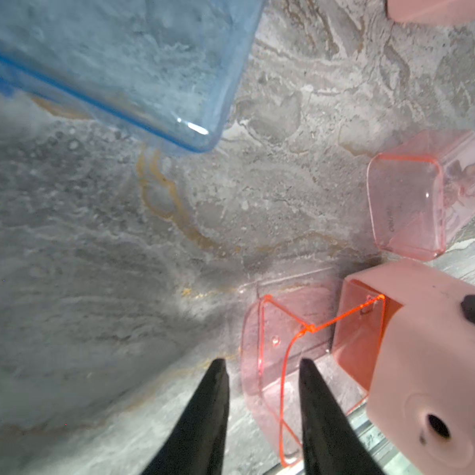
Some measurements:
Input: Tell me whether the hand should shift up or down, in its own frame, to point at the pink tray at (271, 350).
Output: It's down.
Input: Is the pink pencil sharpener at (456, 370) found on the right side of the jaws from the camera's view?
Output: Yes.
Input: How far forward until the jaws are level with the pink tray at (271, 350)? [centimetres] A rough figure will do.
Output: Around 3 cm to go.
